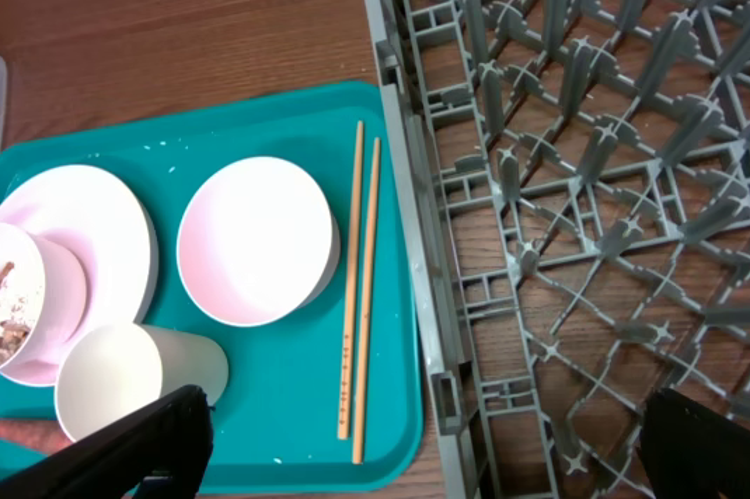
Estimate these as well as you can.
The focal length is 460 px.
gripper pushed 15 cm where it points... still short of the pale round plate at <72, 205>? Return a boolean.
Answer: True
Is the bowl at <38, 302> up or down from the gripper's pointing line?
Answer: Down
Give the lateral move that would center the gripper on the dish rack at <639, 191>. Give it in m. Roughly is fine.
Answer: Right by 0.14 m
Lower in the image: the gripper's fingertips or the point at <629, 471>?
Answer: The point at <629, 471>
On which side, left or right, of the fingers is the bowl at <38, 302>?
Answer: Left
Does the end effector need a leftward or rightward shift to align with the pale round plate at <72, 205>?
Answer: Left
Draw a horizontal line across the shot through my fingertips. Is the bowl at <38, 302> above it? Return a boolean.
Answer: True
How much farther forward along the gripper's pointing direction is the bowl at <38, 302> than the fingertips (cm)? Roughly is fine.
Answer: 24 cm
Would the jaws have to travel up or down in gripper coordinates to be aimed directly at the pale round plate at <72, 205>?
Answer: Down
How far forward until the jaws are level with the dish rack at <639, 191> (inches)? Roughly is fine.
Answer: 9 in
